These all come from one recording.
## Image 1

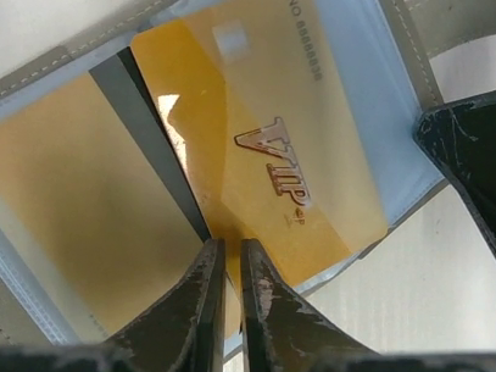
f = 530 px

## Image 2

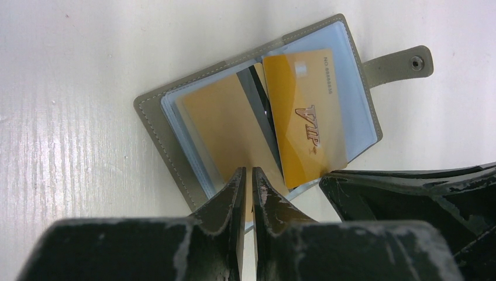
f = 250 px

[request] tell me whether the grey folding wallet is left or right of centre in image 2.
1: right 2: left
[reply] 2: left
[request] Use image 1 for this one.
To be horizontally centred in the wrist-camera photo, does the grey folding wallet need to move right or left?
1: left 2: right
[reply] 1: left
